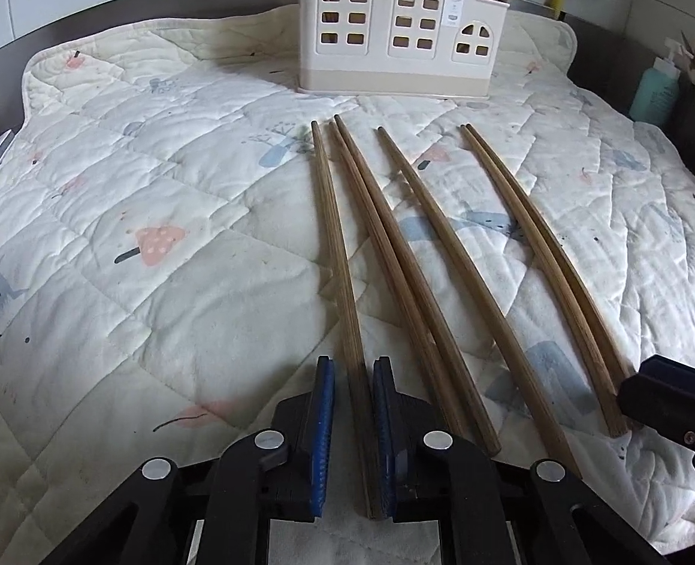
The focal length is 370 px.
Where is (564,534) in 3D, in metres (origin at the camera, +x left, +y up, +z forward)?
(-0.039, -0.046, 0.047)

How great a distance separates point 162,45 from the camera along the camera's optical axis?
1.058 feet

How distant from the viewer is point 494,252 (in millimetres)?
174

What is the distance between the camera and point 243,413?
117mm

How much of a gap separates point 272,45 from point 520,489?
1.492 ft

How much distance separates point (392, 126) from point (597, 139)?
0.227 metres

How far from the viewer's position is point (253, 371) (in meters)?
0.127

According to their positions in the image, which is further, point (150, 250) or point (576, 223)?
point (576, 223)

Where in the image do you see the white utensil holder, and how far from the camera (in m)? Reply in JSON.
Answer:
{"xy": [400, 37], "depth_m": 0.264}

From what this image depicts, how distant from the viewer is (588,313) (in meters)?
0.148

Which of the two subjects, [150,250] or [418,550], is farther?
[150,250]

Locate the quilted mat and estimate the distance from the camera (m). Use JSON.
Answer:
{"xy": [112, 223], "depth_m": 0.174}

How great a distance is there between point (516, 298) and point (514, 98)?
292 millimetres

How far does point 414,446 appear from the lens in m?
0.080

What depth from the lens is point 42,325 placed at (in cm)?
12.8

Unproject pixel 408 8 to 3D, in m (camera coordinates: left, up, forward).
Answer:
(-0.050, 0.229, 0.243)

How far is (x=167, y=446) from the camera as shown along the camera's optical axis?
10.6cm

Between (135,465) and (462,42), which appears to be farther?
(462,42)

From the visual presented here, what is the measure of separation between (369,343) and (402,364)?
0.015m
